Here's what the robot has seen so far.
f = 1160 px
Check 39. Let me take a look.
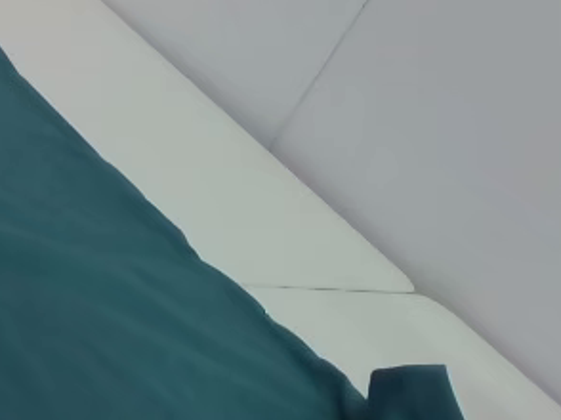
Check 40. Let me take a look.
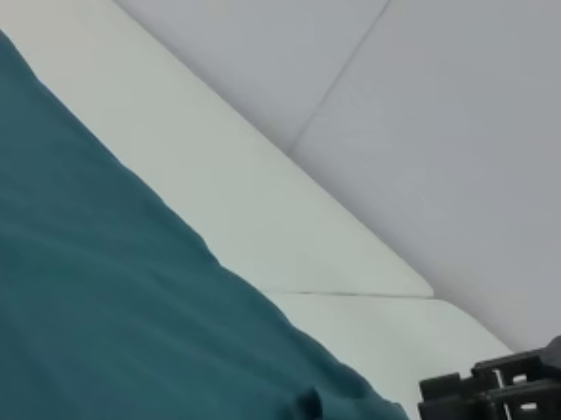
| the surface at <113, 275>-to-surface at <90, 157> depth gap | 13.4 cm |
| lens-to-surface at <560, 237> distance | 89.8 cm |
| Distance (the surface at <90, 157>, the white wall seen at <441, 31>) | 35.4 cm |
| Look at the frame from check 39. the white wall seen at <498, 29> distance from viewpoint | 91.9 cm |
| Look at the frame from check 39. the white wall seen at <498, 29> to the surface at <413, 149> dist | 11.4 cm |
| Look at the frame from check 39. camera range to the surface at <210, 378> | 56.2 cm |
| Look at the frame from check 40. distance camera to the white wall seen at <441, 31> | 95.6 cm |
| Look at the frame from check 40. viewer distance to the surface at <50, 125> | 73.6 cm |
